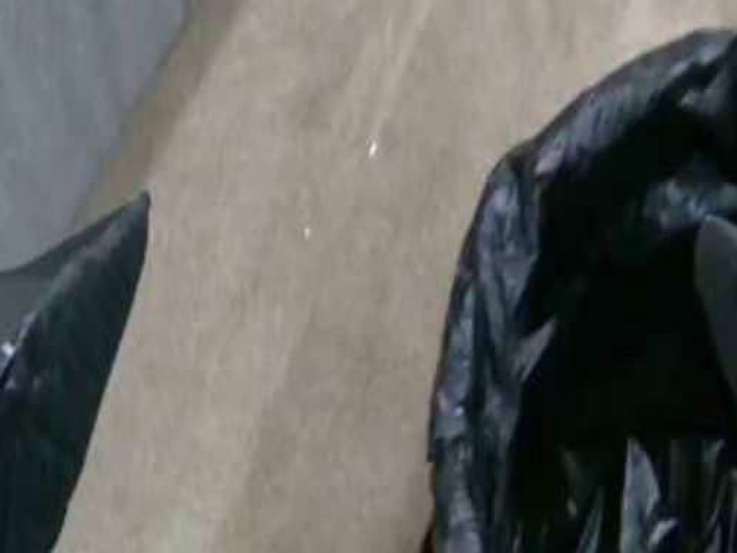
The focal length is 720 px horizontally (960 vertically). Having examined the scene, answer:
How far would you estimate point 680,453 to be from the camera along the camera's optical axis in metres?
0.403

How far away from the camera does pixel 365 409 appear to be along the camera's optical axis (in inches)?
19.47

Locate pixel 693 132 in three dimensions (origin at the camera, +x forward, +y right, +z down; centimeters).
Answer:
(26.5, 12.2, -4.1)

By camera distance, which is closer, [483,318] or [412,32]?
[483,318]

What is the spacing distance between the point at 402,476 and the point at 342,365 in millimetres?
72

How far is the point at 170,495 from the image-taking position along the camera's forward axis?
469 mm

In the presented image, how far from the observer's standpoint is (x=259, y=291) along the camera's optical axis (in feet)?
1.723

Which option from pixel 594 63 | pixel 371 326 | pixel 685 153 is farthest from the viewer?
pixel 594 63

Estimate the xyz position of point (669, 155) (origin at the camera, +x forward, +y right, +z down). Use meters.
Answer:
(0.272, 0.115, -0.035)

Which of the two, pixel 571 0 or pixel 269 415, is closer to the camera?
pixel 269 415

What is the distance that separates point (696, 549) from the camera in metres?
0.402

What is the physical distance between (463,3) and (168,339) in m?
0.340

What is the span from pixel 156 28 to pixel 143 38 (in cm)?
1.7

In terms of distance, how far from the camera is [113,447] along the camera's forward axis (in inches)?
18.90

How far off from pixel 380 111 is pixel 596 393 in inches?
10.96

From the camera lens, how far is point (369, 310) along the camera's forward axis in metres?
0.522

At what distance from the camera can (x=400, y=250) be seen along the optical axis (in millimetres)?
542

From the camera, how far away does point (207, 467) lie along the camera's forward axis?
477 millimetres

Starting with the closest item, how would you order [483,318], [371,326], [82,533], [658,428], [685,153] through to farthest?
1. [483,318]
2. [685,153]
3. [658,428]
4. [82,533]
5. [371,326]

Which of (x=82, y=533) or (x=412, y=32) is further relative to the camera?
(x=412, y=32)

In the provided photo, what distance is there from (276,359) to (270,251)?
0.067m

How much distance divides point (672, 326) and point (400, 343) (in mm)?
212

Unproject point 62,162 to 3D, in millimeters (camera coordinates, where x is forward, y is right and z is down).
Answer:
(504, -218, -61)
